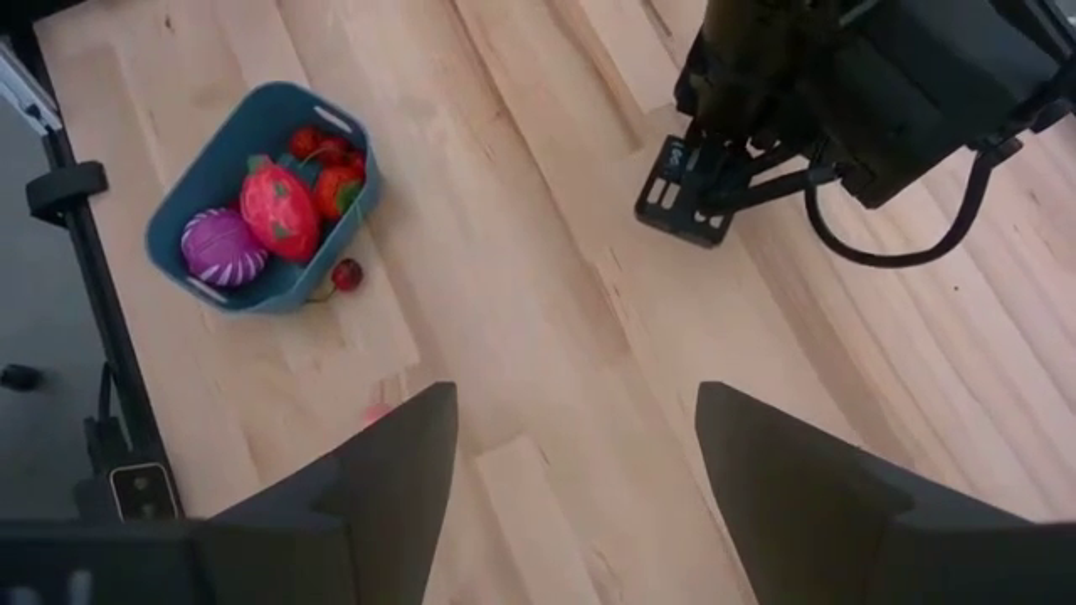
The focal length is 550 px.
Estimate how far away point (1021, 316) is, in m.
0.388
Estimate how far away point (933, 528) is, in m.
0.054
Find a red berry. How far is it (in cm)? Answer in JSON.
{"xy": [348, 269], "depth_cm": 39.3}
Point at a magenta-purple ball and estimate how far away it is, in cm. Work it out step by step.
Location: (226, 254)
Endpoints: (195, 217), (244, 283)
Size in the image = √((244 - 195)² + (283 - 217)²) = 82 px
True size ≈ 5.5 cm
Distance = focal length · true size / size in the image = 550 · 5.5 / 82 = 36.9 cm
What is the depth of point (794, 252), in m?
0.403
